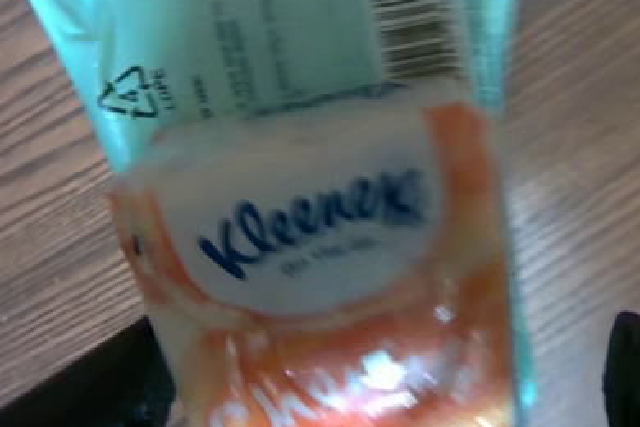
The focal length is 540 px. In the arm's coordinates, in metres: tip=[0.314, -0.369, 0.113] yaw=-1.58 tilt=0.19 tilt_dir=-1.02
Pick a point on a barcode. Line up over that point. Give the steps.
Barcode: at (411, 13)
Where the gripper would land: (376, 342)
Gap right in the image ≈ 0.006 m
Gap up in the image ≈ 0.056 m
Image right, in the arm's axes = (cos(yaw), sin(yaw)) = (cos(-1.58), sin(-1.58)) = (-0.009, -1.000)
Image up, in the arm's axes = (-sin(yaw), cos(yaw)) = (1.000, -0.009)
Move = gap right * image right + gap up * image up = 0.006 * (-0.009, -1.000) + 0.056 * (1.000, -0.009) = (0.056, -0.007) m
New position = tip + move = (0.314, -0.369) + (0.056, -0.007) = (0.370, -0.376) m
Distance to move = sqrt(0.056^2 + (-0.007)^2) = 0.056 m
Lined up before the move (within 0.02 m)? 0.056 >= 0.02, so no
